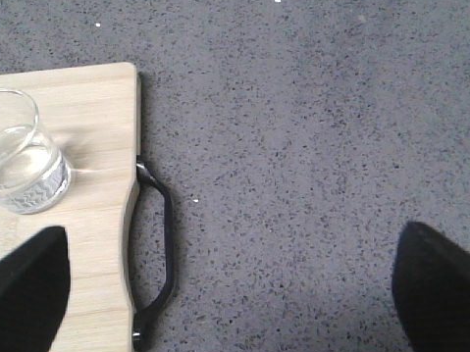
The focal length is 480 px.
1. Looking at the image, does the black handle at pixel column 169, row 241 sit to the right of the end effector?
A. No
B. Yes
A
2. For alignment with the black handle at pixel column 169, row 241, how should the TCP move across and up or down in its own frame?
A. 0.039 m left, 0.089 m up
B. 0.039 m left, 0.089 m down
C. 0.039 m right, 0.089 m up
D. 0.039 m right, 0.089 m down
B
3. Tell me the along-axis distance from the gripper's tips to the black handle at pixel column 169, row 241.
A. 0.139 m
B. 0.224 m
A
